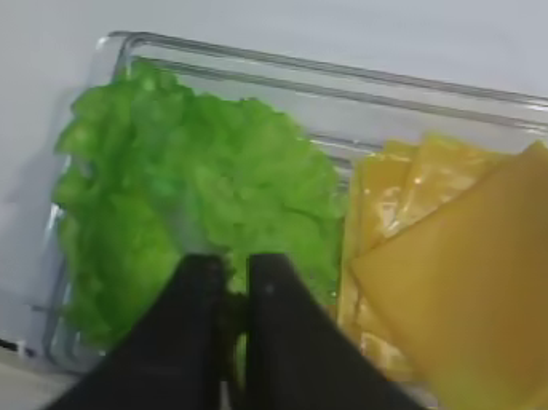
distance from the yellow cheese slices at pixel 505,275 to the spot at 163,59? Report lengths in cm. Approximately 15.3 centimetres
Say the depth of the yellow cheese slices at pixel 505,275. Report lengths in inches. Approximately 11.5 inches
